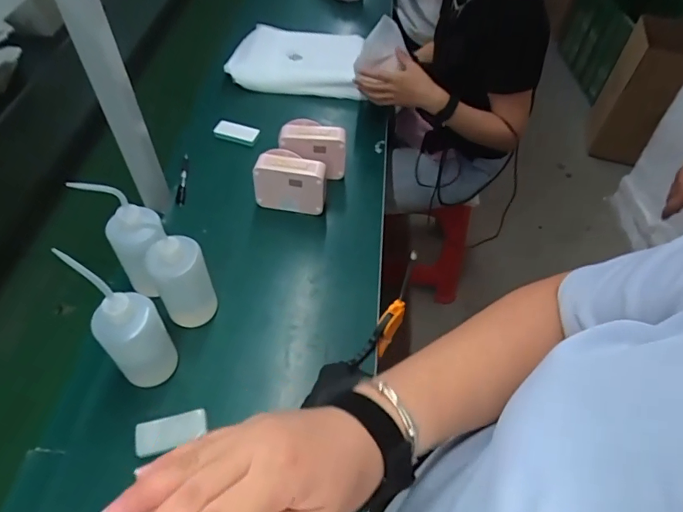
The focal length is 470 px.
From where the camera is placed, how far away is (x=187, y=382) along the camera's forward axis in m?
0.662

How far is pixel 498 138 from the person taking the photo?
992 millimetres

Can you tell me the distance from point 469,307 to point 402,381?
1313 millimetres

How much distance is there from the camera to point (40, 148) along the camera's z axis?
34.55 inches

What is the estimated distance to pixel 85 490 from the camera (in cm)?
59.4

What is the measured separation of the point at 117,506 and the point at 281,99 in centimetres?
98.9

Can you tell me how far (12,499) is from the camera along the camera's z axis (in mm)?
586

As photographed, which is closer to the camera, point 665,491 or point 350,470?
point 665,491

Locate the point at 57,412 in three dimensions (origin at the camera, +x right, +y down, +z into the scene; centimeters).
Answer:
(-38.0, 21.0, 62.3)

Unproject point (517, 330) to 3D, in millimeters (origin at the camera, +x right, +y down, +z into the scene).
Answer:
(139, 59, 367)

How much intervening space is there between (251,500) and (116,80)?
61.7cm

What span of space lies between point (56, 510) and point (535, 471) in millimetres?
608

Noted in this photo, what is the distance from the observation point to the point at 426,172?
1.174 metres

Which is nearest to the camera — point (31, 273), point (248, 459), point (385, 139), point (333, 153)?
point (248, 459)

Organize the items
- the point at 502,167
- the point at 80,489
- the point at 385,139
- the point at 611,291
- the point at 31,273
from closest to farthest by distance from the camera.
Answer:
1. the point at 611,291
2. the point at 80,489
3. the point at 31,273
4. the point at 385,139
5. the point at 502,167

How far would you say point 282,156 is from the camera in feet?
2.687

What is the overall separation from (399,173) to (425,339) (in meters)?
0.696

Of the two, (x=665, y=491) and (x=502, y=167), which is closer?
(x=665, y=491)

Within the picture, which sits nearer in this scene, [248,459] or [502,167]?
[248,459]

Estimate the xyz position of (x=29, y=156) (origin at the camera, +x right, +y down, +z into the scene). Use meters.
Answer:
(-0.596, -0.190, 0.890)

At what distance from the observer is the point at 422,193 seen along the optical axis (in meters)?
1.116

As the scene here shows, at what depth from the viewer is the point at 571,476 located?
0.222 meters

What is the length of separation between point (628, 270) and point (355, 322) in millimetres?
453
